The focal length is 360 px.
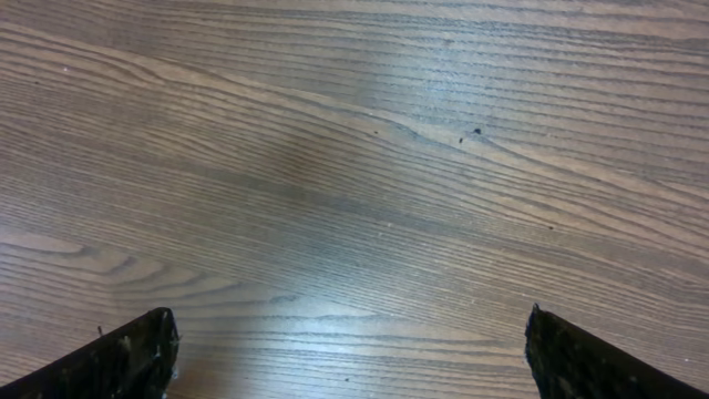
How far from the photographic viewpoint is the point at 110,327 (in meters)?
0.320

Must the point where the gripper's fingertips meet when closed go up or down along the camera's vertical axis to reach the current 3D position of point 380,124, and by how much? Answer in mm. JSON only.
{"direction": "up", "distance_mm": 91}

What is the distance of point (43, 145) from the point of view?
285 millimetres

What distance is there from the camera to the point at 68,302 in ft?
1.035

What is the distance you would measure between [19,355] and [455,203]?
416 mm

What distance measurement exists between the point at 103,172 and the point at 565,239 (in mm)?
378

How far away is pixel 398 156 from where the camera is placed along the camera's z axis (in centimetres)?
28.0

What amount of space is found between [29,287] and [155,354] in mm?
333

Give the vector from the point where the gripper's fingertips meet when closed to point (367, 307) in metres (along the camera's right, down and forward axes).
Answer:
(0.010, 0.058, 0.213)

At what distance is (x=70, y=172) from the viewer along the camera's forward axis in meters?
0.289

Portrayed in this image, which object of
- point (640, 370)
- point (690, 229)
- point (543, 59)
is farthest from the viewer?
point (690, 229)

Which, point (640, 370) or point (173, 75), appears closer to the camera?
point (640, 370)

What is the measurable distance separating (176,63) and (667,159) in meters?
0.381

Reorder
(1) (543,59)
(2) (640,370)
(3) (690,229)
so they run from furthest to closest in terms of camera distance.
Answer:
(3) (690,229) > (1) (543,59) > (2) (640,370)

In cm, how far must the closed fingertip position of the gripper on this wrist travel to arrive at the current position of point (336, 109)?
20.6

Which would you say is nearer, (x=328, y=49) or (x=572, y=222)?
(x=328, y=49)

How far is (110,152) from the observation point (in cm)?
28.5

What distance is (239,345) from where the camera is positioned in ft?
1.051

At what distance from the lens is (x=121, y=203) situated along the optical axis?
0.964 feet

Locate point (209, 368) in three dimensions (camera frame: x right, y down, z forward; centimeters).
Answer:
(-13.3, 15.3, 32.6)

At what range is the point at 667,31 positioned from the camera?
0.255 metres

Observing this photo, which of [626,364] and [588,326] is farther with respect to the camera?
[588,326]

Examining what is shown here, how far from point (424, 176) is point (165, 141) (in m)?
0.205

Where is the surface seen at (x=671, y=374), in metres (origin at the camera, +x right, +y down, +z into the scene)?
(0.279, 0.153, 0.315)

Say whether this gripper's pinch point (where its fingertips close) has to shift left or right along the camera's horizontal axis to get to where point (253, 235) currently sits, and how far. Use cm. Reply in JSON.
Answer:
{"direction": "left", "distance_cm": 8.4}

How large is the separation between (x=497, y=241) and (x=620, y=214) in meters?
0.099

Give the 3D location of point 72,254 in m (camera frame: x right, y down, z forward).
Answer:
(-0.243, 0.046, 0.305)
